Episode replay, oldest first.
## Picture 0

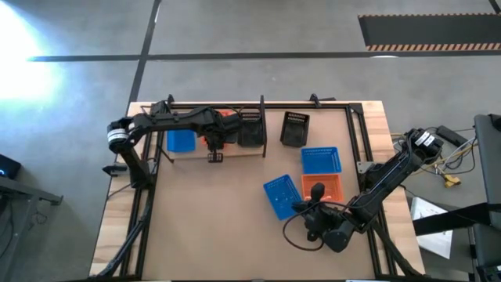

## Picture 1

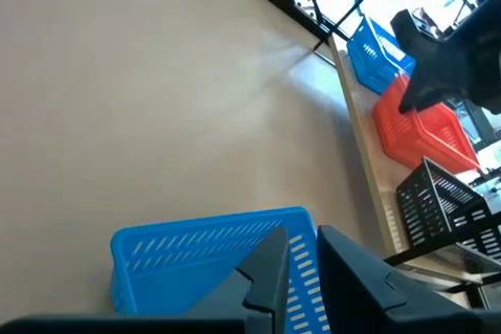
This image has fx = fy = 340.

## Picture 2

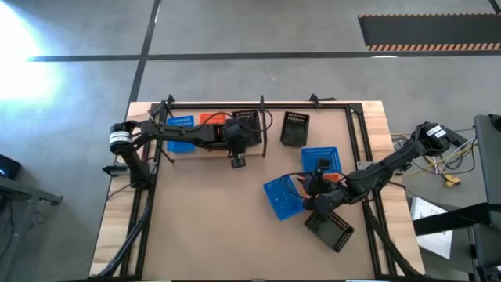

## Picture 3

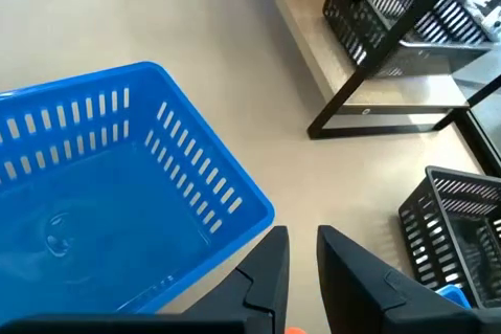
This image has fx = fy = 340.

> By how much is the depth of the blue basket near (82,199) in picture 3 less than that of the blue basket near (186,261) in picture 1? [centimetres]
5.0
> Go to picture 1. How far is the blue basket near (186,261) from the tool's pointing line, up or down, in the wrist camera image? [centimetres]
down: 7.7
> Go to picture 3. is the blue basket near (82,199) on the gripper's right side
No.
